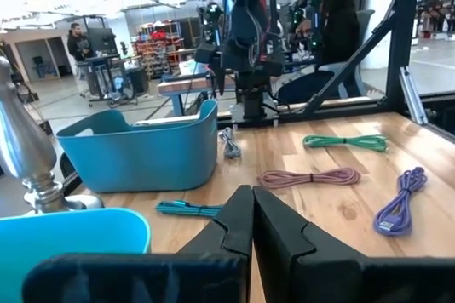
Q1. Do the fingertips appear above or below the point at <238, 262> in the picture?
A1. Above

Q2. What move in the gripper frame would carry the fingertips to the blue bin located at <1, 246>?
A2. 20.7 cm left; 10.0 cm down; 9.9 cm forward

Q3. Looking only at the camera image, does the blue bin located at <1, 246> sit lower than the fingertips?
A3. Yep

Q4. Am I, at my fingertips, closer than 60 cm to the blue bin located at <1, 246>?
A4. Yep

